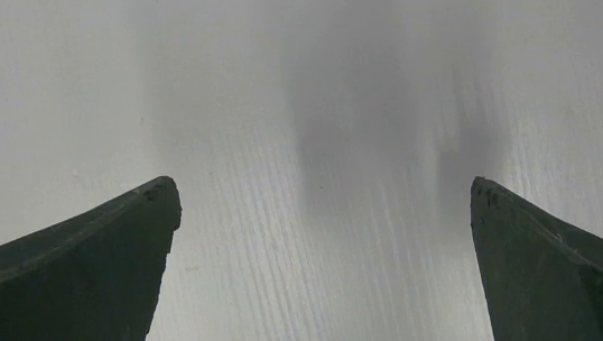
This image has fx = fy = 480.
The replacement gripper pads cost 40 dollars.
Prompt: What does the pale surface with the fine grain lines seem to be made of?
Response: Wood or a wood-look material

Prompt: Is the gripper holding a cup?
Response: No, it's holding nothing.

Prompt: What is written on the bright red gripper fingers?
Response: The fingers are dark, not red, with no visible writing.

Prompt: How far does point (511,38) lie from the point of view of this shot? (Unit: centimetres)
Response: 19.0

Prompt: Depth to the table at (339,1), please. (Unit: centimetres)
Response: 20.4

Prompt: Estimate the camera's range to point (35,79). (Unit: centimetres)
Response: 24.2

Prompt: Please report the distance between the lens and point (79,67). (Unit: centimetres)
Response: 23.6

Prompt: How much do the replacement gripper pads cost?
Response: 40 dollars

